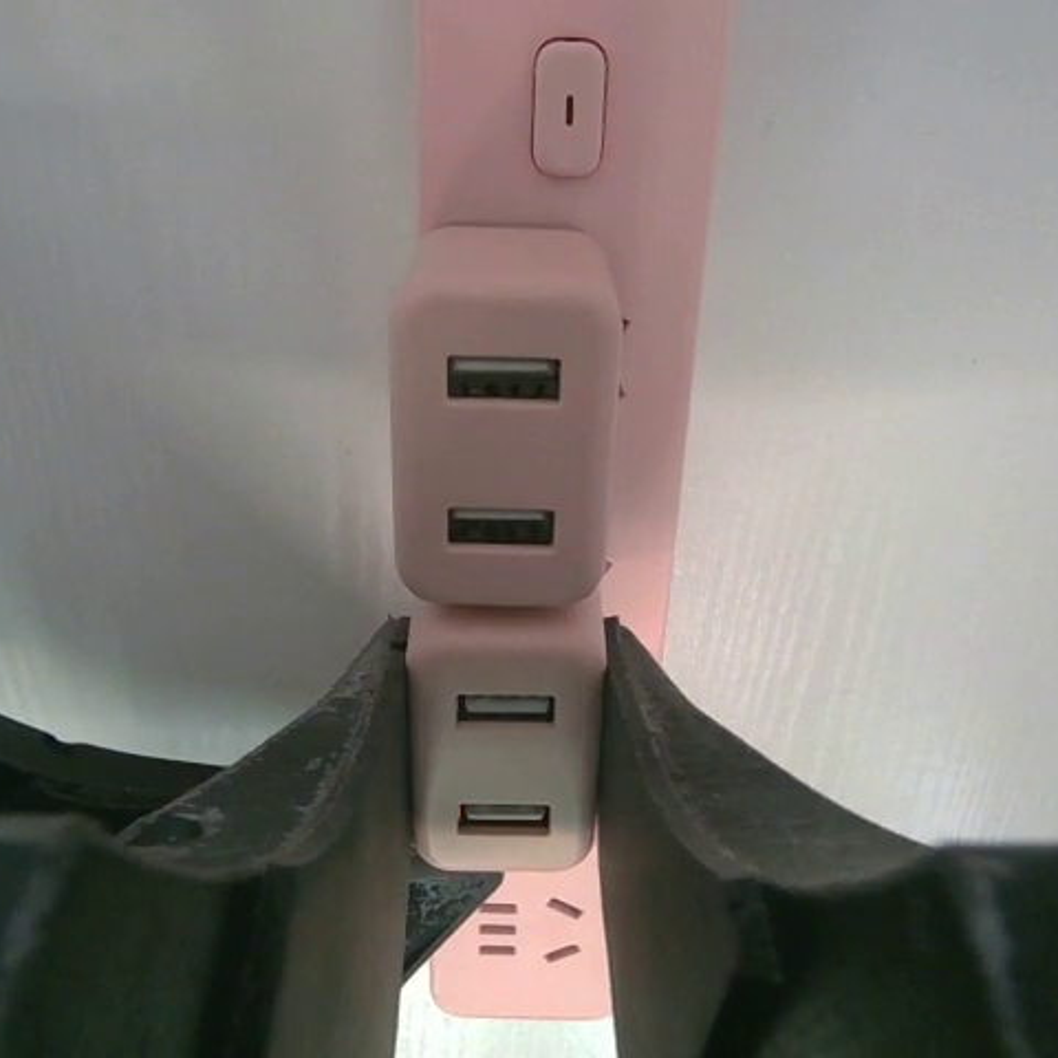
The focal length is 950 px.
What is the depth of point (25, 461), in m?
0.187
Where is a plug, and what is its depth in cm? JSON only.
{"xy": [508, 309], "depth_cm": 10.3}
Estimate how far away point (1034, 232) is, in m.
0.168
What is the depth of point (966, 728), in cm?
21.5
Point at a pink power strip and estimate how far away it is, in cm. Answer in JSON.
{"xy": [521, 968], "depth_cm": 20.9}
